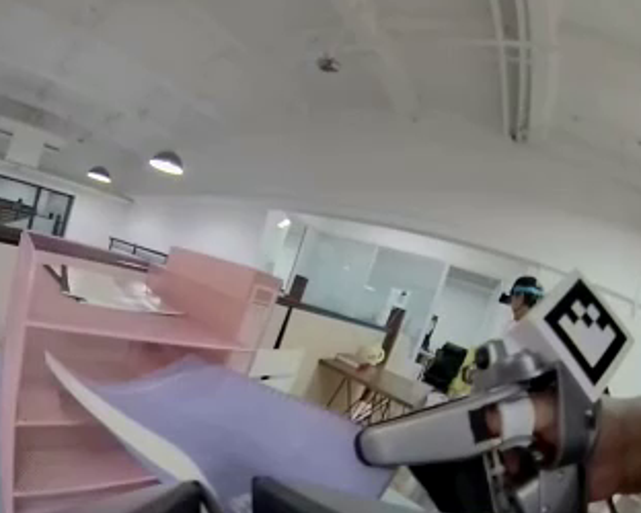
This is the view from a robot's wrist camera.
### I want the one farther from the camera, the point at [399, 109] or the point at [198, 165].
The point at [198, 165].

### Could you estimate how far the point at [463, 134] is from the camera? Measure in m.
3.83 m.

### Depth of the point at [356, 148] from the viewer? Measure in m.
4.26 m.

### is the point at [192, 148] further away than 3 m from cam
True or false?
True.

### How far back from the lens is the point at [183, 327]? Measure in m.
0.31 m.

